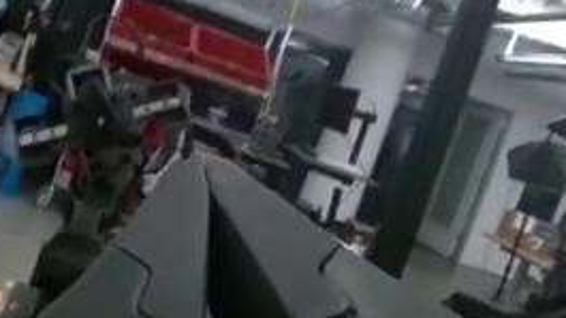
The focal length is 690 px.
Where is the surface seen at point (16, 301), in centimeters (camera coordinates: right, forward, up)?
(-35.4, 89.6, -19.3)

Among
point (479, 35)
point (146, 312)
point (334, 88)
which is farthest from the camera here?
point (334, 88)

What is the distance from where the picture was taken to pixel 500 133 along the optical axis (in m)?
5.652

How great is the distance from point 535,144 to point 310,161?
2111 mm

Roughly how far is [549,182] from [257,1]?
2.551 metres

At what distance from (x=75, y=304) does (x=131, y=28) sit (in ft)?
15.495

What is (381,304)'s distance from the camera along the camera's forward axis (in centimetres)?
6.7

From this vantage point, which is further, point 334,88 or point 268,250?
point 334,88

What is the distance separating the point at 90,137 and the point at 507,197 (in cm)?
535.8

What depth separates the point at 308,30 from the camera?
16.797ft

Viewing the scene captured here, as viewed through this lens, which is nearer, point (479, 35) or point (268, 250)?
point (268, 250)

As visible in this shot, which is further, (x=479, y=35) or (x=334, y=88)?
(x=334, y=88)

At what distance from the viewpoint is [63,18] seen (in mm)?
4631

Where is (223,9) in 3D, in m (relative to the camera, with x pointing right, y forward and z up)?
(-0.437, 4.956, 1.081)

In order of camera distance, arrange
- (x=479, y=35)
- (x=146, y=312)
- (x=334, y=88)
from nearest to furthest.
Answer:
(x=146, y=312), (x=479, y=35), (x=334, y=88)

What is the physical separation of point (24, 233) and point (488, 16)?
11.639ft

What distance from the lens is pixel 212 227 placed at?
8.8cm

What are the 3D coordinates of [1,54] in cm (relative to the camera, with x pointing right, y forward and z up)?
(-190.2, 439.3, 69.4)

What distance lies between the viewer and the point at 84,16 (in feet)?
15.334

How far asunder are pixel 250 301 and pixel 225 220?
0.038 ft

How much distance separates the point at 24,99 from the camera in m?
3.838

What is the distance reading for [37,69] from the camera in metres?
4.476

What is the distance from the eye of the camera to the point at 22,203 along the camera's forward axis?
4.420 meters
